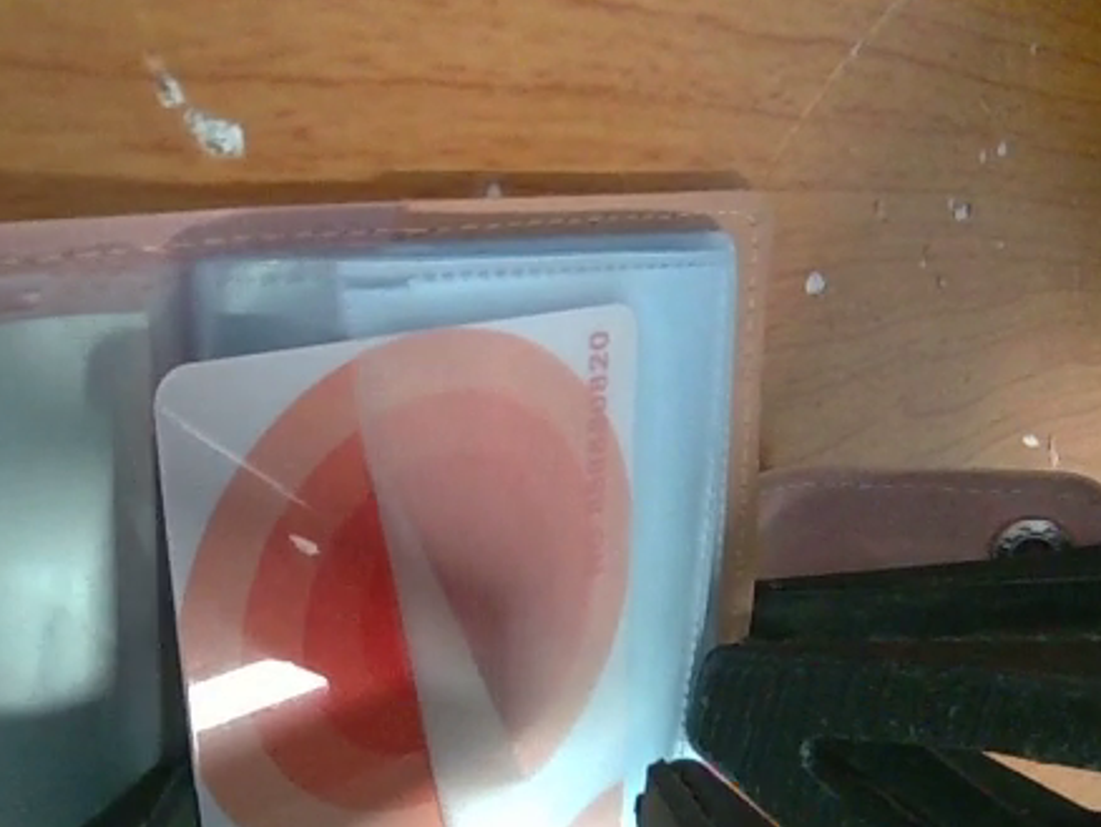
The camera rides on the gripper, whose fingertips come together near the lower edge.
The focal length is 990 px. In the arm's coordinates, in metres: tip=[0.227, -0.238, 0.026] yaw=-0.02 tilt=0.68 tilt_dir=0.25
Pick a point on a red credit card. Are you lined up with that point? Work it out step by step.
Red credit card: at (393, 612)
Where the gripper would land if lowered vertically: (380, 789)
Offset right in the picture ~ 0.003 m
Offset up in the picture ~ 0.019 m
Picture right, in the arm's axes = (cos(yaw), sin(yaw)) = (cos(-0.02), sin(-0.02)) = (1.000, -0.020)
Picture up, in the arm's axes = (-sin(yaw), cos(yaw)) = (0.020, 1.000)
Move = offset right * picture right + offset up * picture up = 0.003 * (1.000, -0.020) + 0.019 * (0.020, 1.000) = (0.003, 0.019) m
New position = tip + move = (0.227, -0.238) + (0.003, 0.019) = (0.230, -0.219) m
Length of the move = sqrt(0.003**2 + 0.019**2) = 0.019 m
Lined up (within 0.02 m)? 0.019 < 0.02, so yes
